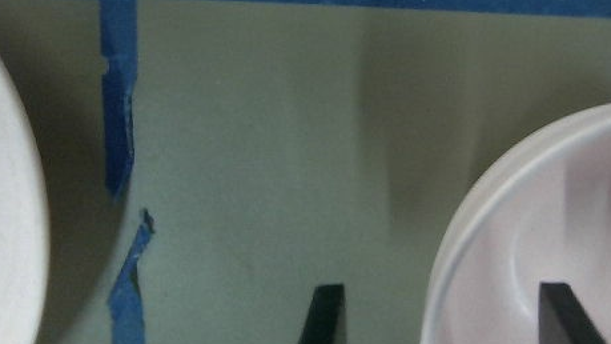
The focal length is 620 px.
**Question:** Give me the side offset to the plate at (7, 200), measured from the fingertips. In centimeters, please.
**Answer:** 11.4 left

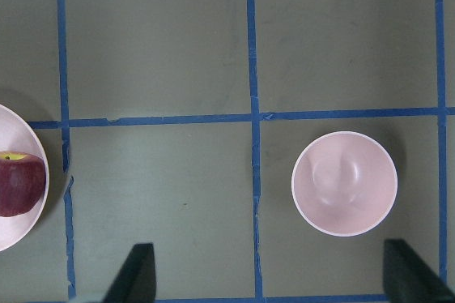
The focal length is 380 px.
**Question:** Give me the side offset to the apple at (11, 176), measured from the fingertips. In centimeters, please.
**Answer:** 26.2 left

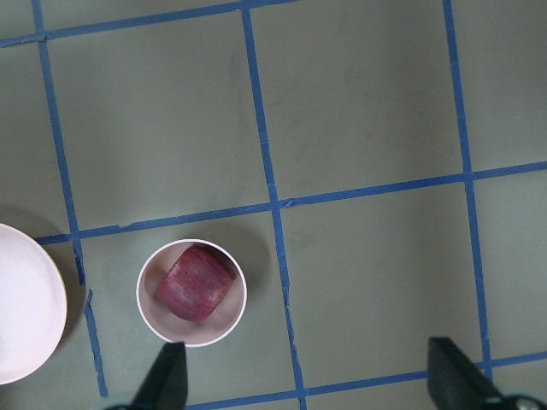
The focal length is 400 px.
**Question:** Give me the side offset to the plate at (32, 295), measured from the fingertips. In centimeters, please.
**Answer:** 30.6 left

